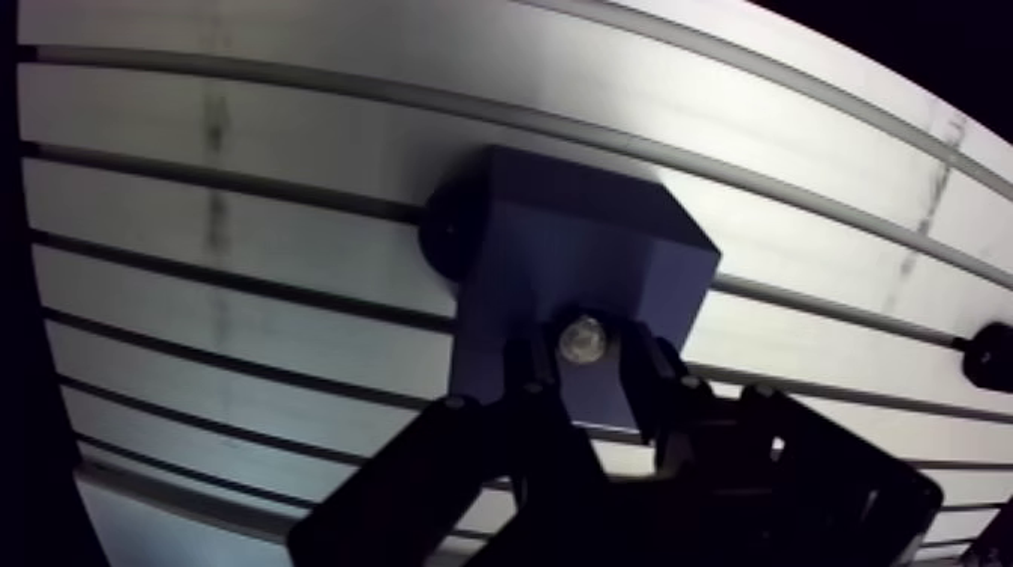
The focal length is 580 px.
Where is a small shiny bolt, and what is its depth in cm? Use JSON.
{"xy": [582, 340], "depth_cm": 17.9}
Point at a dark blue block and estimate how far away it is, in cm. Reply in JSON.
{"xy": [593, 245], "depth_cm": 16.8}
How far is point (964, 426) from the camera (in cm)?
30.8
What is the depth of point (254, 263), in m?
0.252
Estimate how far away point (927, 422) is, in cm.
30.4
